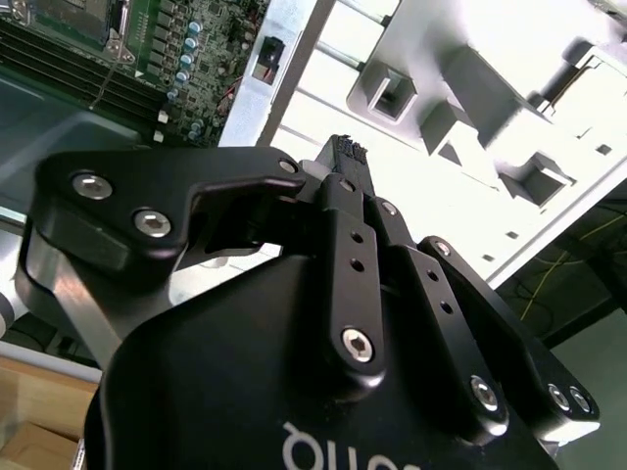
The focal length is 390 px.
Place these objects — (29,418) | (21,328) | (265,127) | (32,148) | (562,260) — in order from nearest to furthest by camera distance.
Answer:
(32,148)
(265,127)
(29,418)
(562,260)
(21,328)

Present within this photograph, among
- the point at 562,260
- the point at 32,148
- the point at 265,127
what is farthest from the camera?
the point at 562,260

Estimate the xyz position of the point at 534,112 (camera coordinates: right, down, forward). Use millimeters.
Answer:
(118, -64, 204)

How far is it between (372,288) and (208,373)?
4.1 cm

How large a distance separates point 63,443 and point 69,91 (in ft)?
3.656

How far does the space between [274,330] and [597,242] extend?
1.709 metres

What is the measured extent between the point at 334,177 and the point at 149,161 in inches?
2.41

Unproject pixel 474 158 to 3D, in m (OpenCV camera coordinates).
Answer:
(0.155, -0.072, 0.368)

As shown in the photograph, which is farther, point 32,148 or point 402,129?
point 402,129

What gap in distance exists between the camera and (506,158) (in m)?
0.217

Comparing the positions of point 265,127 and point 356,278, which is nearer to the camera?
point 356,278

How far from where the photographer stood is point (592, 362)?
1.618 metres

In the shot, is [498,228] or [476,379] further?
[498,228]

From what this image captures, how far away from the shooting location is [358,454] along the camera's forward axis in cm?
6.2

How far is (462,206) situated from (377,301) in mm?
361

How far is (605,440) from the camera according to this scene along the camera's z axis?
4.883ft

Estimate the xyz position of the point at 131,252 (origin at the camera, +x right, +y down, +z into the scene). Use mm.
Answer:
(-32, 3, 68)

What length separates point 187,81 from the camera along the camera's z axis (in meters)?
0.323

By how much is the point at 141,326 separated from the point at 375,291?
4.8cm

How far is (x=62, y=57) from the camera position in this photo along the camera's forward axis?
1.032 feet

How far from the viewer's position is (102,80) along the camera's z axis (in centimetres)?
32.5

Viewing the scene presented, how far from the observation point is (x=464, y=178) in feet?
1.280

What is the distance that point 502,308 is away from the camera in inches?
4.50
